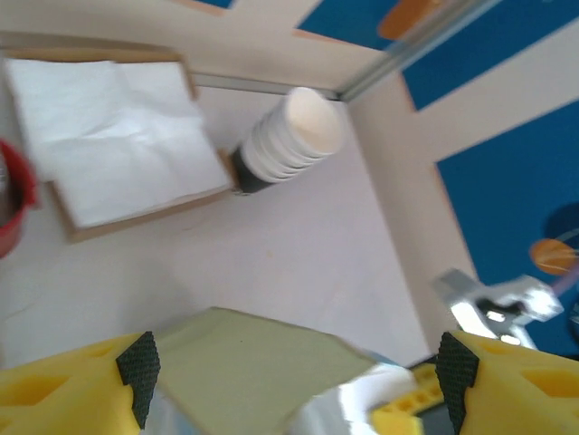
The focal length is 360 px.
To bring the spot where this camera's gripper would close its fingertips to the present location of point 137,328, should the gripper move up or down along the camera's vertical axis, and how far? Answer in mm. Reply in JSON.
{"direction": "down", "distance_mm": 95}

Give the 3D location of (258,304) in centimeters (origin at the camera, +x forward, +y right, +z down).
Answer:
(52.1, -4.6, 12.7)

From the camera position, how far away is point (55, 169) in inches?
14.46

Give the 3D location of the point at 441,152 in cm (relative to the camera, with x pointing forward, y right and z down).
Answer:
(71.0, 30.3, -12.8)

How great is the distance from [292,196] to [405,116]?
0.324 meters

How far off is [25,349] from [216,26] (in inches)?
18.04

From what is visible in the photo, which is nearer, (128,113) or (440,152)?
(128,113)

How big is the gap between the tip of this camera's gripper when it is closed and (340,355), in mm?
161

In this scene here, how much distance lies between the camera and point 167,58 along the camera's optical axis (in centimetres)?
49.2

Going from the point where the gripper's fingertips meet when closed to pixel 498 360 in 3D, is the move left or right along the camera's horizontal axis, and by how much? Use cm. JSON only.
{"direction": "right", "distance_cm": 4.1}

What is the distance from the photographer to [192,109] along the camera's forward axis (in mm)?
497

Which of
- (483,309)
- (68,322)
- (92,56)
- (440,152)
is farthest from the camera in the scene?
(440,152)

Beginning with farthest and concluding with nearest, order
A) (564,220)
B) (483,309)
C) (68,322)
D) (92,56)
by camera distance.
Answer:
(564,220) > (92,56) > (68,322) > (483,309)

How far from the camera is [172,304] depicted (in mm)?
446

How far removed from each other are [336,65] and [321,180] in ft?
0.797

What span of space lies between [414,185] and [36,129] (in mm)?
662

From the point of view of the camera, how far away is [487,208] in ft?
2.179

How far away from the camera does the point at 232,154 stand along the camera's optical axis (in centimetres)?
50.3

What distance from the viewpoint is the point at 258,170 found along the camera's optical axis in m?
0.465

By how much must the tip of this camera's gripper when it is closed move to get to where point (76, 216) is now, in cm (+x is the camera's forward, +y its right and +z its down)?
(26.9, -22.1, -3.6)

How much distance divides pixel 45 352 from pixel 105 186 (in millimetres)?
180

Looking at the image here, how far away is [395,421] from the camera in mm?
240

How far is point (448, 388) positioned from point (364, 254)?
24.41 inches

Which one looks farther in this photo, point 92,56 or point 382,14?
point 382,14

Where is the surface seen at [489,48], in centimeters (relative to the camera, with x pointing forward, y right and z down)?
(62.2, 35.3, -29.7)

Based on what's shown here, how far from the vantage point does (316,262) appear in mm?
614

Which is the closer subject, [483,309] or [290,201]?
[483,309]
